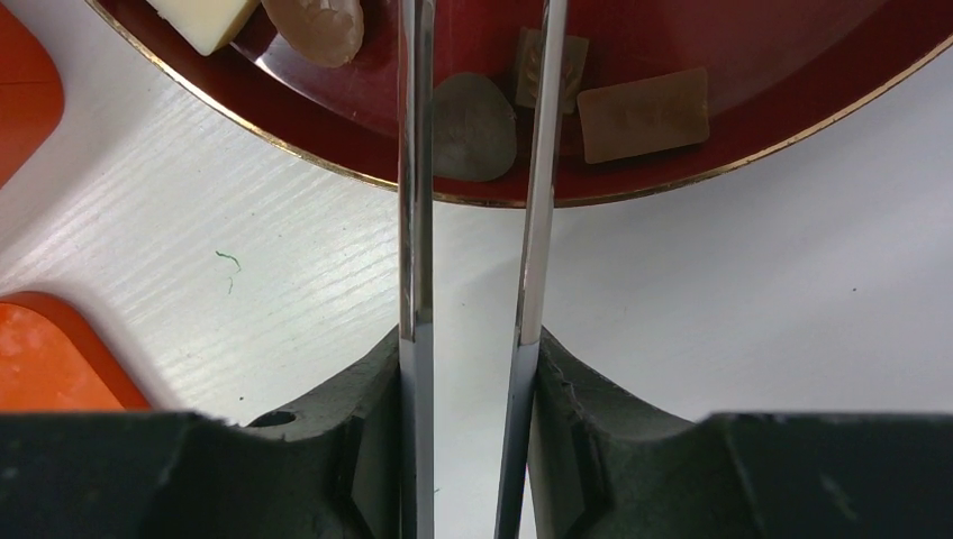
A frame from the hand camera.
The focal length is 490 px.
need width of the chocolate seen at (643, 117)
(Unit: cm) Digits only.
2.0
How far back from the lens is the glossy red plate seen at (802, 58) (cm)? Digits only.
14.4
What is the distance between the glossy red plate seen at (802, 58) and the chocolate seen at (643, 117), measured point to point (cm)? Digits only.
5.4
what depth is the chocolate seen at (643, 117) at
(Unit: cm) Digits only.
13.9
